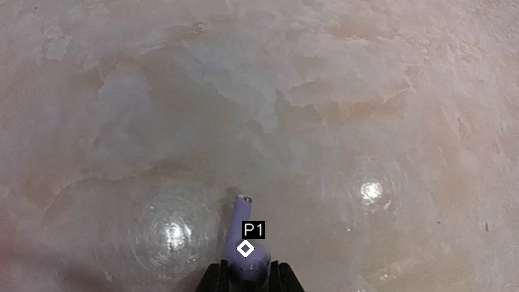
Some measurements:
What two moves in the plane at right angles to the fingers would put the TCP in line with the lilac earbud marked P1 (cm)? Left 0.1 centimeters / up 0.5 centimeters.
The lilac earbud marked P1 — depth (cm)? 10.0 centimeters.
